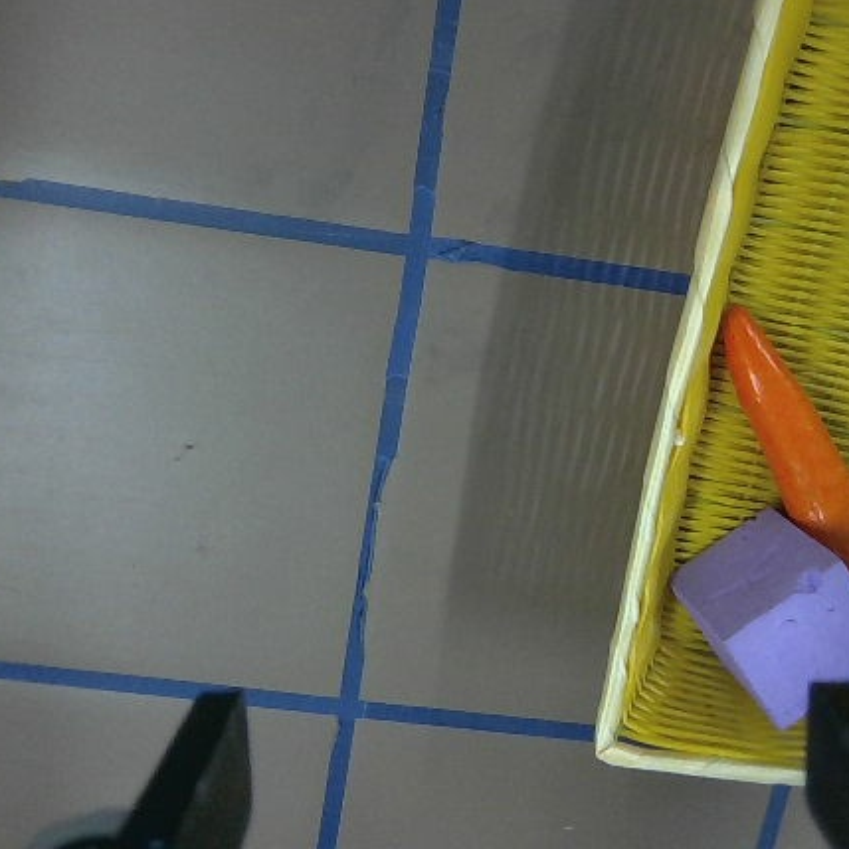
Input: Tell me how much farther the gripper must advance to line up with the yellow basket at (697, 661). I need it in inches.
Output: Roughly 11.0 in.
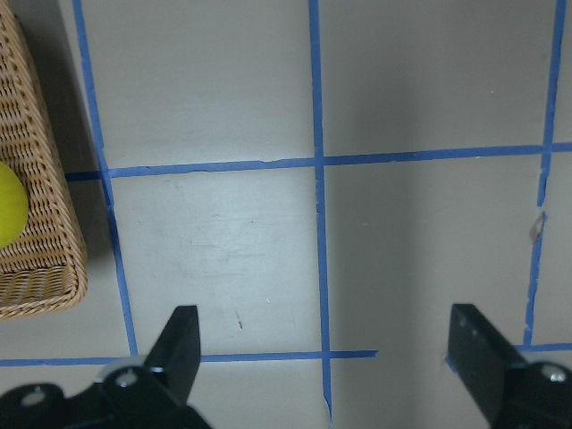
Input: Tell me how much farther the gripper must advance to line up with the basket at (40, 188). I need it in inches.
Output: Roughly 11.5 in.
